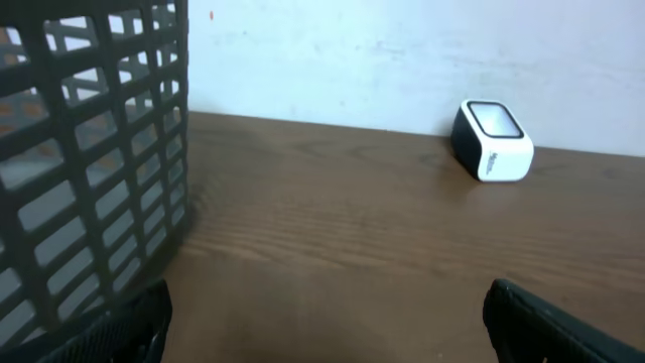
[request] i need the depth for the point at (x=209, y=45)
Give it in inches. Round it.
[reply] 21 in
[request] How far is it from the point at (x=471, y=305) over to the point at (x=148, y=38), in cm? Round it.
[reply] 33 cm
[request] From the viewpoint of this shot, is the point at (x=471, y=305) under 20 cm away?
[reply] nope
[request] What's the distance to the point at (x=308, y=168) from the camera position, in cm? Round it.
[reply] 47 cm
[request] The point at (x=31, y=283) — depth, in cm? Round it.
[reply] 15 cm
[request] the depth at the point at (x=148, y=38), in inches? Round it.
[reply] 7 in
